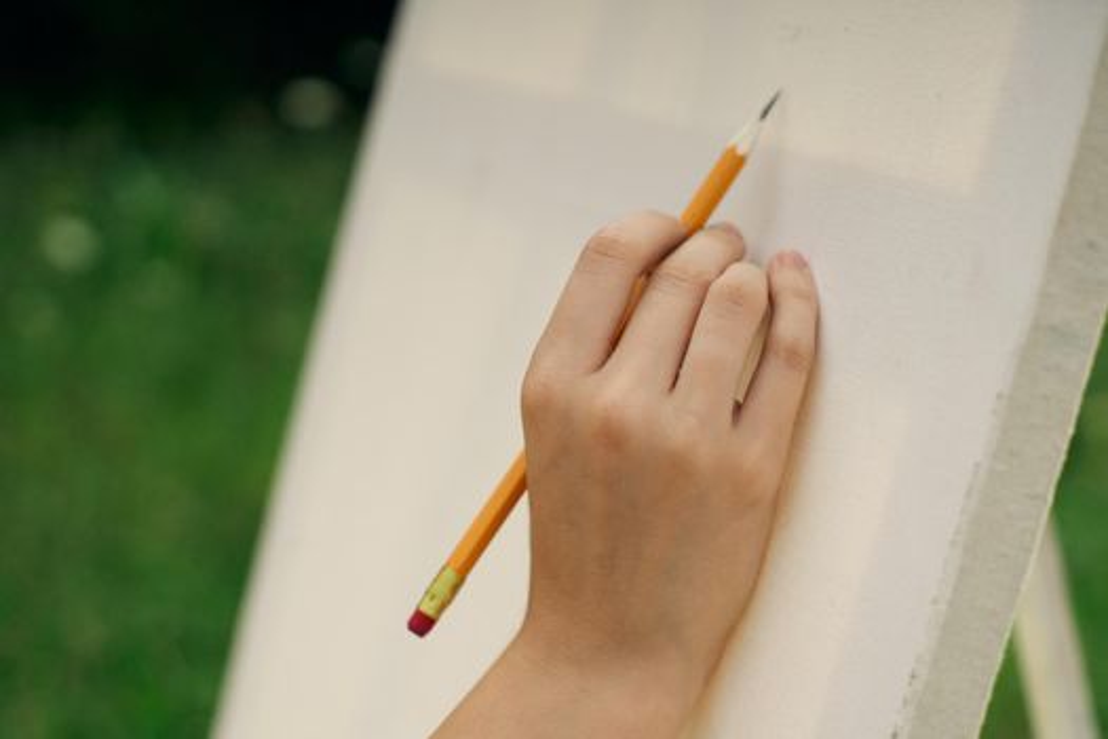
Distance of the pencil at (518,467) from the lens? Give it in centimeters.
57 cm
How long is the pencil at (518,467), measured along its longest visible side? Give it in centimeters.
18 cm
